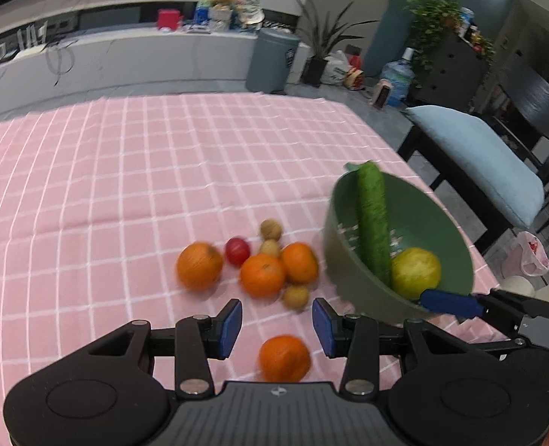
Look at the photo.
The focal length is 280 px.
Q: Check whether the spot at pixel <292, 79> lies at a greater depth than the spot at pixel <443, 98>.
A: Nope.
Q: Give me the direct distance from the spot at pixel <189, 154> to the spot at pixel <313, 108>. Use a full sentence.
A: Measured in 3D, the distance from the spot at pixel <189, 154> to the spot at pixel <313, 108> is 0.353 m.
Q: Has the spot at pixel <439, 253> got more than 0.4 m of space between it and the camera?
A: Nope.
Q: Need depth of the spot at pixel <342, 286> from the camera. Use a full sentence.
A: Measured from the camera, the spot at pixel <342, 286> is 0.263 m away.
Q: Is the spot at pixel <313, 108> less than 0.5 m out from the lens?
A: Nope.
Q: At what distance from the camera does the spot at pixel <328, 31> appear? Use a full sentence.
A: From the viewpoint of this photo, the spot at pixel <328, 31> is 1.649 m away.
Q: Where along the depth axis is the spot at pixel <189, 154>, counting from the camera? Use a full sentence.
A: In camera coordinates, the spot at pixel <189, 154> has a depth of 0.389 m.
